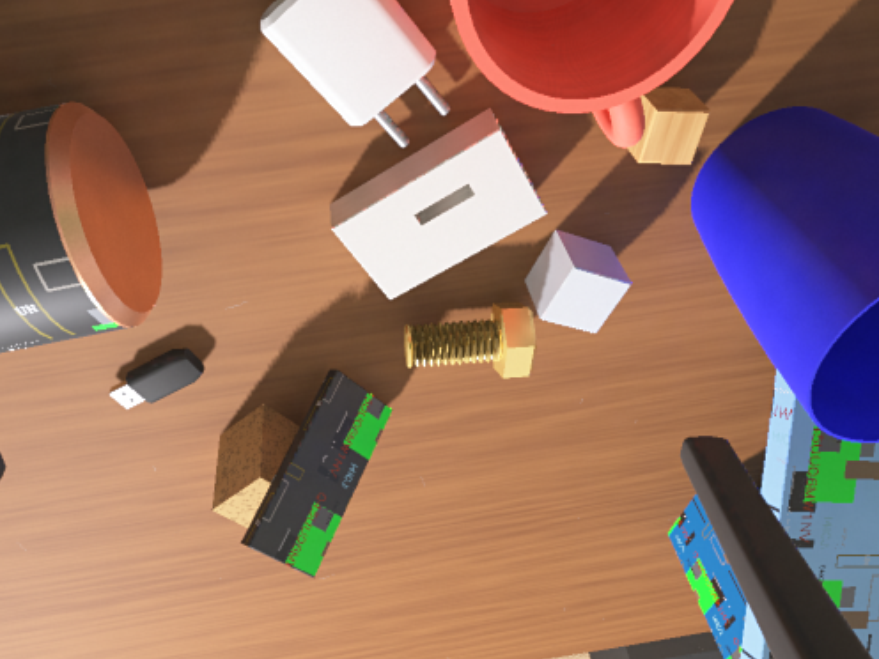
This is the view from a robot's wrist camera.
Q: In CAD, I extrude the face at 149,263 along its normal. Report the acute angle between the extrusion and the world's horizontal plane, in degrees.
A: 0
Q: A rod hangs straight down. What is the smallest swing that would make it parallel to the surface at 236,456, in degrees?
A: 0
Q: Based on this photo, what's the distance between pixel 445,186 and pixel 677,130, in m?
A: 0.087
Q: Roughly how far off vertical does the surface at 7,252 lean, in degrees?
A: 69
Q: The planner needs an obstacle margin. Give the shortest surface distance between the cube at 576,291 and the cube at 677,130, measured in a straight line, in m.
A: 0.045
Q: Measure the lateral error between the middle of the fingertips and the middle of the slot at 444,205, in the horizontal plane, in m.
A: 0.071
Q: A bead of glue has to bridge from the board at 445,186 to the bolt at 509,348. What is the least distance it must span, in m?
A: 0.020
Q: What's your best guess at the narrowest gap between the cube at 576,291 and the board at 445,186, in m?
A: 0.022
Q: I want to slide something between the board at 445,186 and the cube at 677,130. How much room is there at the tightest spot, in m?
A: 0.038
